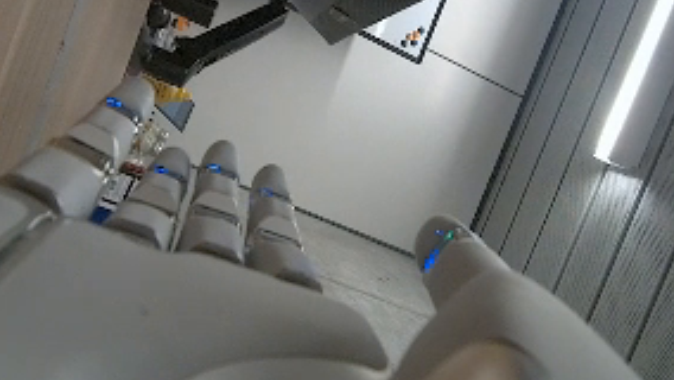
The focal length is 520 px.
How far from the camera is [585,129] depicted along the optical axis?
85.71 inches

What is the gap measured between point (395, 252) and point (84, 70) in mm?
2274

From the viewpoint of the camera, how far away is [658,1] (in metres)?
1.830

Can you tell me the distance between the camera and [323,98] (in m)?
2.425

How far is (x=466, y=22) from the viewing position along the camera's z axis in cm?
247.2

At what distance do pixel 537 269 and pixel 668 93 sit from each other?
782 millimetres

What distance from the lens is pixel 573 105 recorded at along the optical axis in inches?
89.63

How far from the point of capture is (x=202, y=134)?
2353 millimetres

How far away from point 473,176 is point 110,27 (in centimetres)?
240.5

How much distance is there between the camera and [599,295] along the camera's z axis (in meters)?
1.907

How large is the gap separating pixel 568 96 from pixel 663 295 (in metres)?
0.928

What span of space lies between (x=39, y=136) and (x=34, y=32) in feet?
0.341

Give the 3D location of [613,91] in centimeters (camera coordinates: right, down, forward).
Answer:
(109.0, -36.9, 209.3)

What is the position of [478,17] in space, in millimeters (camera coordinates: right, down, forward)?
(674, -771, 2477)

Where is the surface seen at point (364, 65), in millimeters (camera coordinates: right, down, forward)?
(124, -548, 2425)

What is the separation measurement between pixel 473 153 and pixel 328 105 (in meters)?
0.770

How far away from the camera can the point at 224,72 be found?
2302 millimetres

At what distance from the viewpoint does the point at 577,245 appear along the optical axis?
80.60 inches
